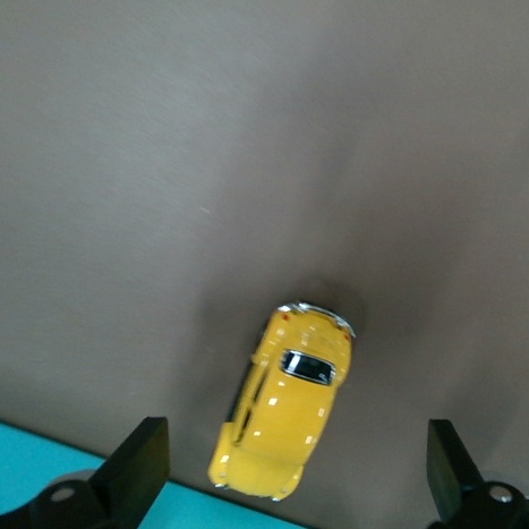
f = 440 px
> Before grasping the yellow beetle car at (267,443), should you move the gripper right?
no
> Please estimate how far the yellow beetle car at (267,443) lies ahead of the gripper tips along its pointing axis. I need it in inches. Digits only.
1.5
